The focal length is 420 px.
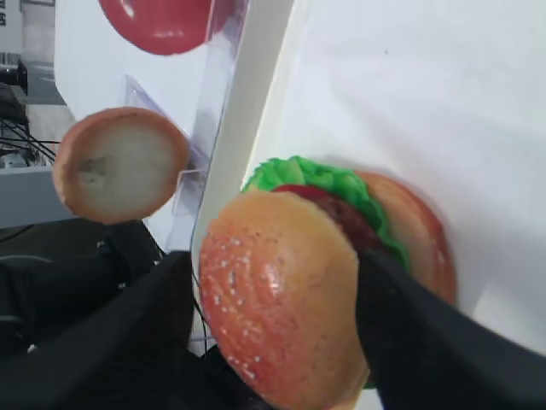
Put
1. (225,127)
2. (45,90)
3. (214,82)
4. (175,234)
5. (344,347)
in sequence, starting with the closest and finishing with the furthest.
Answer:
(344,347), (225,127), (214,82), (175,234), (45,90)

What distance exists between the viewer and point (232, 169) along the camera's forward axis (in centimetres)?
28.4

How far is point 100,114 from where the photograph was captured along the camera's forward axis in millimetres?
284

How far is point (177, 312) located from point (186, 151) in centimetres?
24.3

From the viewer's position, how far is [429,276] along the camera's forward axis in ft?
0.57

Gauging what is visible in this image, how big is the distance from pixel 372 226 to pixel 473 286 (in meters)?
0.05

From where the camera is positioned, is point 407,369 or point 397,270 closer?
point 407,369

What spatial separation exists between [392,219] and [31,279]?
396 mm

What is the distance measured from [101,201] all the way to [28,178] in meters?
0.65

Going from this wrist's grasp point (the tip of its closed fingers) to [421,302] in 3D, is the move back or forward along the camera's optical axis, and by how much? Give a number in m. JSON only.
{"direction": "back", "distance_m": 0.035}

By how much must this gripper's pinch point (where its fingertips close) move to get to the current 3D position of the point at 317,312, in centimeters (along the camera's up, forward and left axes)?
(-1.2, 0.7, -1.4)

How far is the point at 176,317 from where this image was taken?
0.327 feet

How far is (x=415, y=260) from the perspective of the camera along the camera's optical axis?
7.06 inches

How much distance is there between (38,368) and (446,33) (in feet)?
0.58

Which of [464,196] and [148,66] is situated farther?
[148,66]

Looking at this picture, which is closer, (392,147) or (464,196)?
(464,196)

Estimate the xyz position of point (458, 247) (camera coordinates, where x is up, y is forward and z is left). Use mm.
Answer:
(-24, 179, -78)

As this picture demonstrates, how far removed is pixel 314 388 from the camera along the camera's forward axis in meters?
0.13

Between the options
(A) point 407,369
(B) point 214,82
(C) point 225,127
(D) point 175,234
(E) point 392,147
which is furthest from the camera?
(D) point 175,234

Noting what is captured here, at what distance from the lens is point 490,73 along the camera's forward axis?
0.528 ft

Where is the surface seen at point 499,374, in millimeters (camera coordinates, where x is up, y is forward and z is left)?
(-26, 60, -32)

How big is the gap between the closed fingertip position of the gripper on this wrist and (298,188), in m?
0.08

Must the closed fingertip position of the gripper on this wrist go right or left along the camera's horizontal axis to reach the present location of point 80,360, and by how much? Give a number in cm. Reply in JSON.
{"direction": "left", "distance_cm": 3.0}

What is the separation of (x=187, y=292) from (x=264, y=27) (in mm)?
176

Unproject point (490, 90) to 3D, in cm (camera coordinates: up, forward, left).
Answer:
(3.9, 16.1, -8.3)

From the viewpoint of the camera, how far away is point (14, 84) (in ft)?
3.46

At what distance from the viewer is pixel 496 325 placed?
6.76 inches
